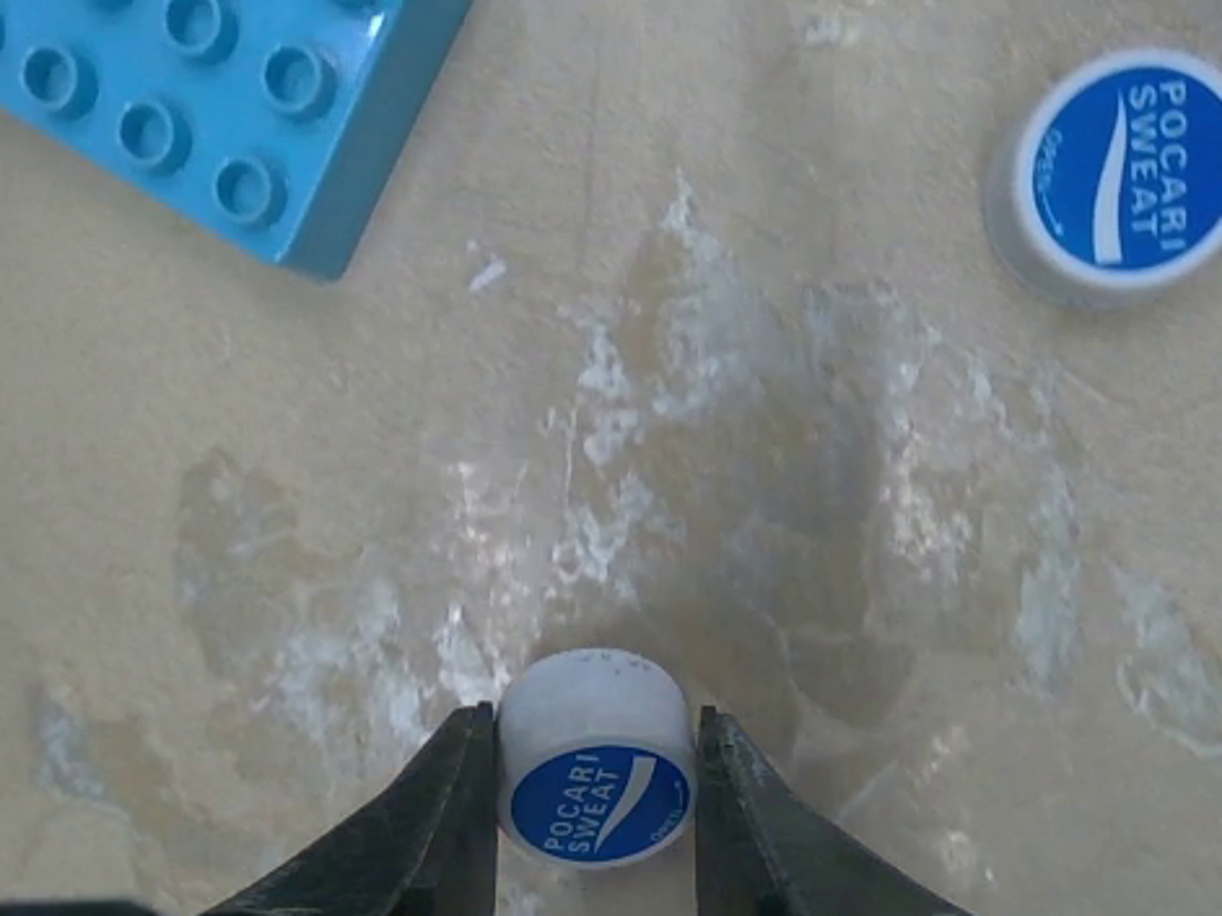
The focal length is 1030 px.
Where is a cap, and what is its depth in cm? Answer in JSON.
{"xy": [1122, 182], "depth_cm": 12.7}
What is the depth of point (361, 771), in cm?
17.5
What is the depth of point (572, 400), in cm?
15.7
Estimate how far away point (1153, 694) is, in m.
0.152
